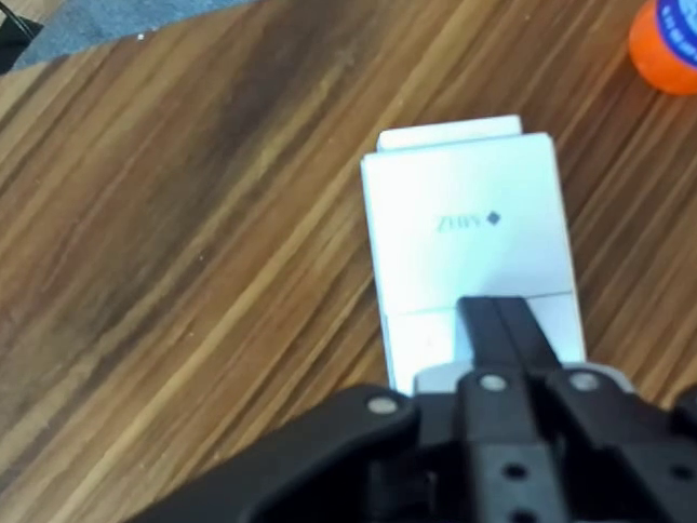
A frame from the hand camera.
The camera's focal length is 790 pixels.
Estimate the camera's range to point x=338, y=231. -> 19 cm
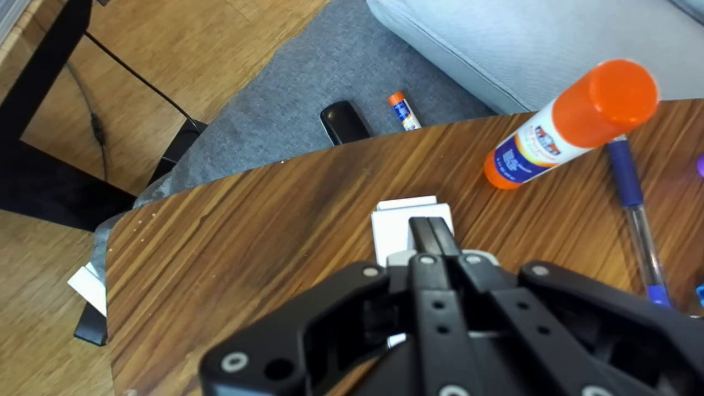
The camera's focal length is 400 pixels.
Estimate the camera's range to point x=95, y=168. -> 121 cm
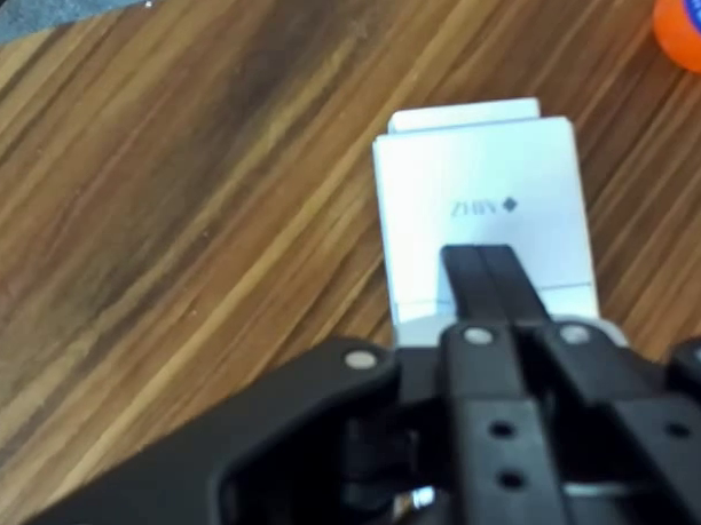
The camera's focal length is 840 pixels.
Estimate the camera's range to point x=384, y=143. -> 18 cm
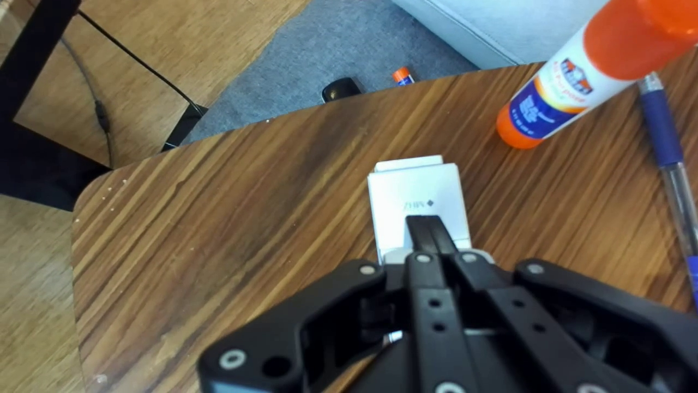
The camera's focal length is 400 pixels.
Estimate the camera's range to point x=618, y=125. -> 21 cm
